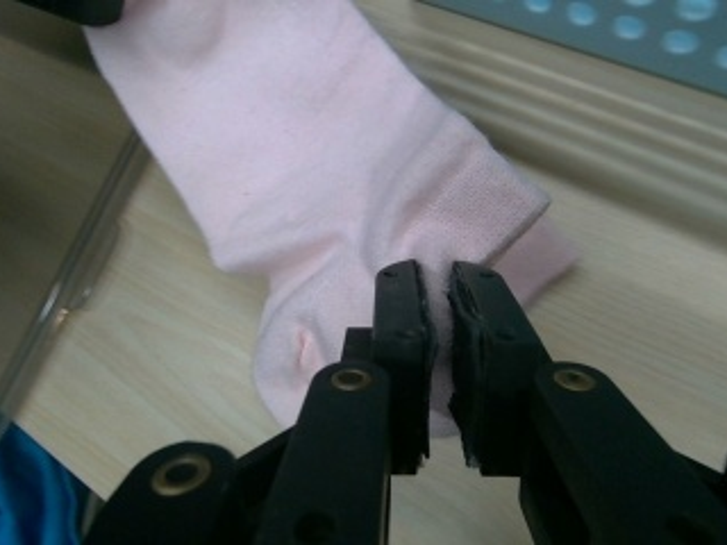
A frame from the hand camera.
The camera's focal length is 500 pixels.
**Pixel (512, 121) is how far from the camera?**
Looks like 174 millimeters.

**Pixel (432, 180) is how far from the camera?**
Looks like 105 millimeters.

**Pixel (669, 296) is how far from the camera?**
Looks like 148 millimeters.

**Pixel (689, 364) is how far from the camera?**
Looks like 142 millimeters.

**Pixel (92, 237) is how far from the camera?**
Looks like 226 millimeters.

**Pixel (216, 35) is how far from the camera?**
Looks like 154 millimeters.

